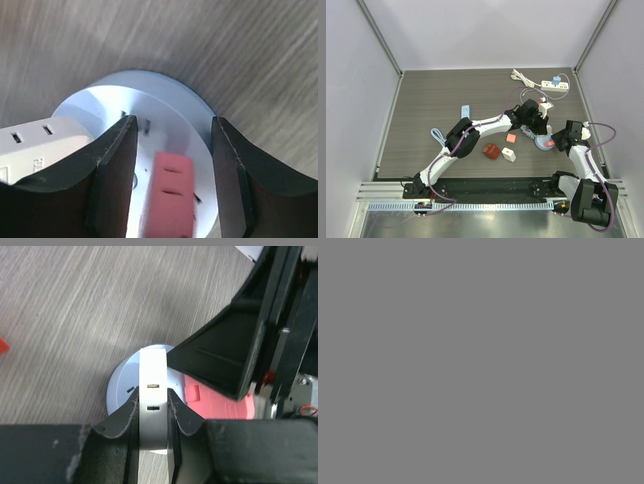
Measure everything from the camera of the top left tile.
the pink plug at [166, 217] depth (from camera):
115mm
